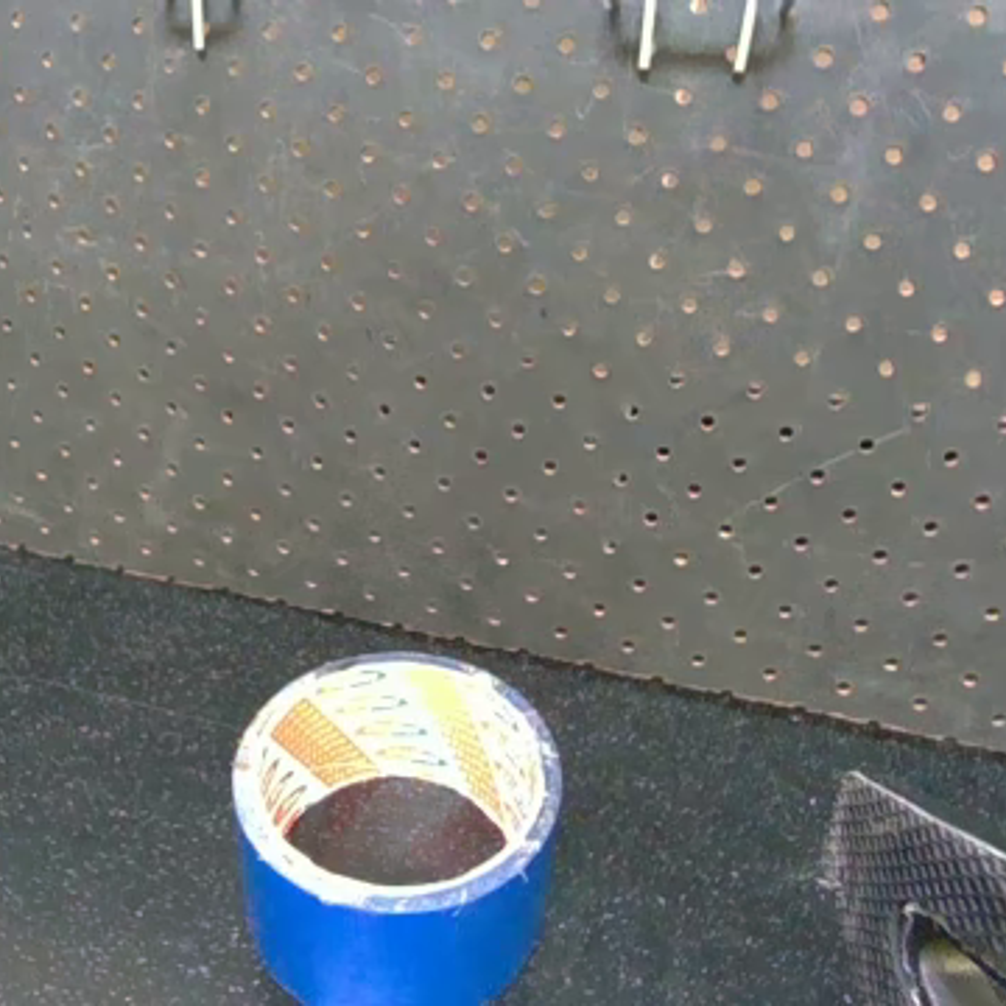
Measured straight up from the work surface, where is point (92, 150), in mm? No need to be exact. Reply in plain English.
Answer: It's 174 mm up.
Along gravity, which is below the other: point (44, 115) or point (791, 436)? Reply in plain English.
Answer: It's point (791, 436).
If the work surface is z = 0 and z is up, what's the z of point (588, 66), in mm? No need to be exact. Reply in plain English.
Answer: It's 213 mm up.
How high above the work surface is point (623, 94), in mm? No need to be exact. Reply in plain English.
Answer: Its height is 205 mm.
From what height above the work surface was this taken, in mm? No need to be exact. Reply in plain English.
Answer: The camera is at 233 mm.
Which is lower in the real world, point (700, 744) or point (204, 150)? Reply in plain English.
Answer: Point (700, 744) is lower.
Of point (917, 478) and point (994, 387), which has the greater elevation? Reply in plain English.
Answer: Point (994, 387) is higher.
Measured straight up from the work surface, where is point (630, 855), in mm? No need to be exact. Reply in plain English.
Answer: It's 0 mm up.
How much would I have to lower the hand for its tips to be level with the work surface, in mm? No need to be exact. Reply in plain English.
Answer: I'd estimate 157 mm.
